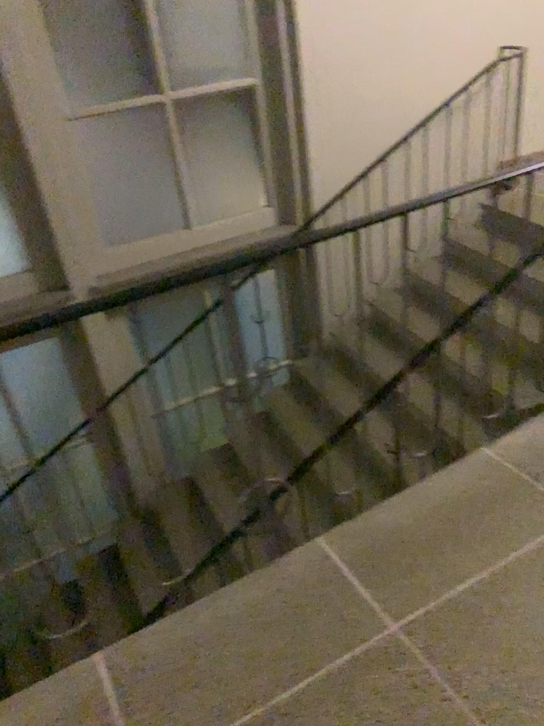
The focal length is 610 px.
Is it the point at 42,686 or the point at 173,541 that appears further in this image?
the point at 173,541

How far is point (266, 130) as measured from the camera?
4.09 meters

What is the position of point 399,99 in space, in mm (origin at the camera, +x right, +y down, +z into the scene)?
(914, -1813, 4293)

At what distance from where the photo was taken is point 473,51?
4355 mm

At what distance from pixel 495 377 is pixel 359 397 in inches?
34.7

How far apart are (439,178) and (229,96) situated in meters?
1.73

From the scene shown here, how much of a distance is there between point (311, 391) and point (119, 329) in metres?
1.40

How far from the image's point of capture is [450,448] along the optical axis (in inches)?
127

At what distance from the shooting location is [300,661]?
1470 mm

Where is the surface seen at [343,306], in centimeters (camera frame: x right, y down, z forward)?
(55, -37, 457)

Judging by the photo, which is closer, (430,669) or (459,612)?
(430,669)

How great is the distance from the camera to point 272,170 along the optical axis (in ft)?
13.8

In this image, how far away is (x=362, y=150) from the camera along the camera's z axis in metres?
4.32

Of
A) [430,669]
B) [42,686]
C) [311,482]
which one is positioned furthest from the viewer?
[311,482]

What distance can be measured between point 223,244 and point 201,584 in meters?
2.26

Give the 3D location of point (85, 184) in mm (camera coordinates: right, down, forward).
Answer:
(-1145, -1052, 3730)

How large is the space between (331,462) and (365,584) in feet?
3.52

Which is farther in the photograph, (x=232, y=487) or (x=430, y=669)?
(x=232, y=487)

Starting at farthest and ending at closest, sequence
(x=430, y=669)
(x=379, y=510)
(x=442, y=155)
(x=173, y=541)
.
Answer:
(x=442, y=155) > (x=173, y=541) > (x=379, y=510) > (x=430, y=669)

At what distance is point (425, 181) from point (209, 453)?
102 inches

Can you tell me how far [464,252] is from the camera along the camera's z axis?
409 centimetres

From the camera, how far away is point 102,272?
3.95 meters

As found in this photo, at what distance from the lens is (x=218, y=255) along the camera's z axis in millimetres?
4055
